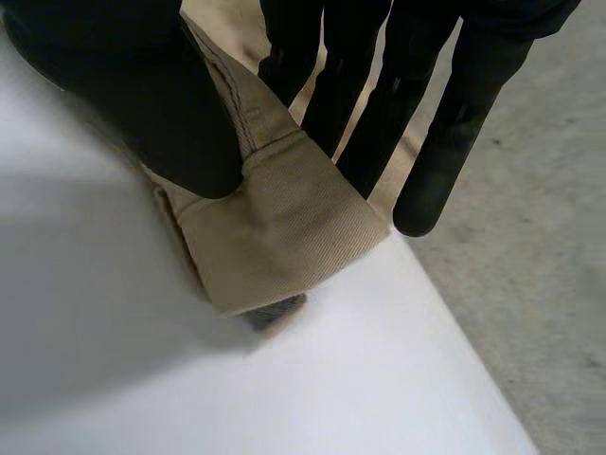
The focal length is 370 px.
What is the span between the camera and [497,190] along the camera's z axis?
1.561 ft

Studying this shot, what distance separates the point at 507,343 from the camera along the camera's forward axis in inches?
18.45

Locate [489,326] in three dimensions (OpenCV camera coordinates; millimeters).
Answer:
(245, 132, 479)

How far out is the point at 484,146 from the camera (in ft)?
1.587

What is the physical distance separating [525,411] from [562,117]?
0.362 metres

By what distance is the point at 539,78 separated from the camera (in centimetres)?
45.4

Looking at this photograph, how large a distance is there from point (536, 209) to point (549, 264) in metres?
0.068

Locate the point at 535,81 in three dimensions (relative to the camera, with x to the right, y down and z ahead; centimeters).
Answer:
(29.1, -17.6, 45.6)

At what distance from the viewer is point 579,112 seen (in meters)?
0.434

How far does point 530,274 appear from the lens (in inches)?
17.98

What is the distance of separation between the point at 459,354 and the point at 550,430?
15.7 cm

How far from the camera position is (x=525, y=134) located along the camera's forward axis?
1.512ft

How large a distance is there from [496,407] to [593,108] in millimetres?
363

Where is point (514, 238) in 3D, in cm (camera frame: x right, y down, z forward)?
(27.0, 1.8, 46.6)

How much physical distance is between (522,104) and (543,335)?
28.5cm

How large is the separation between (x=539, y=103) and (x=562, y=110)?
0.087 feet

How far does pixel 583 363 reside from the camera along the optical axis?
0.431 meters

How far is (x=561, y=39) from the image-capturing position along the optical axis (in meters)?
0.442
